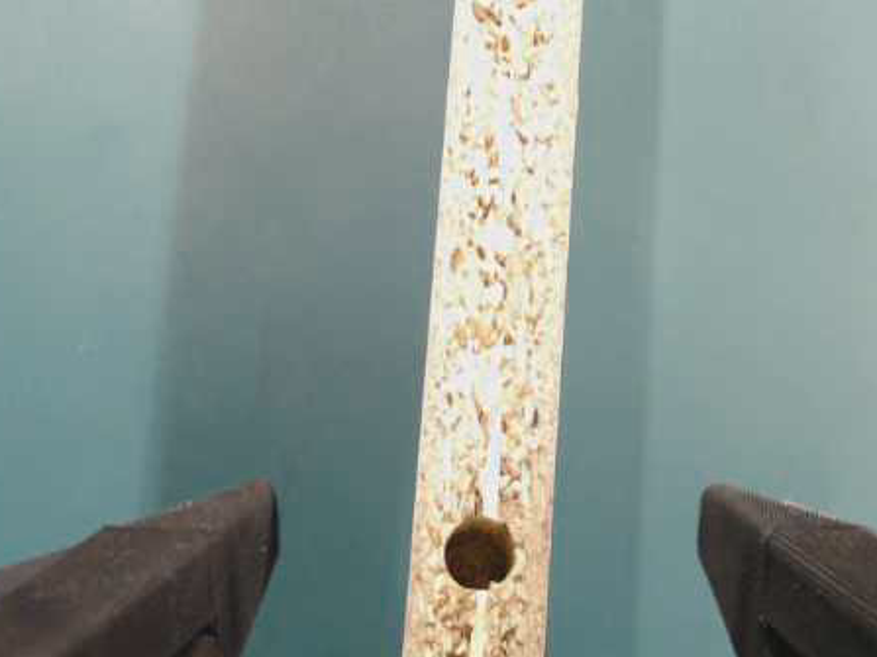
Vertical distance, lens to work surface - 7 inches
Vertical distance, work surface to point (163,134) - 0 inches
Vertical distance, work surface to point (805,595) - 3 inches
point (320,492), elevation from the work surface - 0 inches
